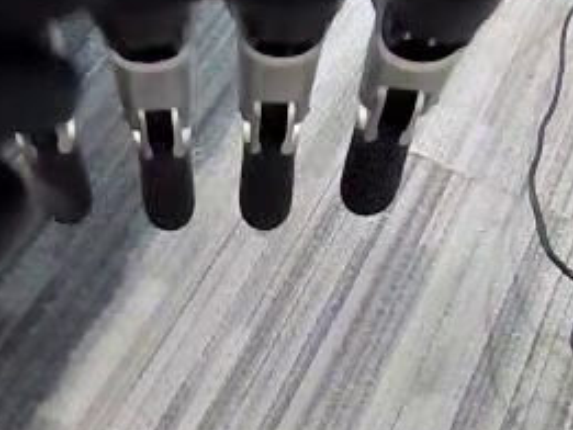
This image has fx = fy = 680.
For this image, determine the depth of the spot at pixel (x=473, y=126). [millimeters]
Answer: About 835mm from the camera.
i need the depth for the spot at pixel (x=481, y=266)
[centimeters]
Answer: It's roughly 72.8cm from the lens.
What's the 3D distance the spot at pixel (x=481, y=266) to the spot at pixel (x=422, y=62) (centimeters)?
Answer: That's roughly 61.9cm.
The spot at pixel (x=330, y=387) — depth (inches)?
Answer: The spot at pixel (x=330, y=387) sits about 25.0in away.
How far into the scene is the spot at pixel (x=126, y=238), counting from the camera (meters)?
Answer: It's 0.711m away.
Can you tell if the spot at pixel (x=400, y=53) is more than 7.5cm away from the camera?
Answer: Yes
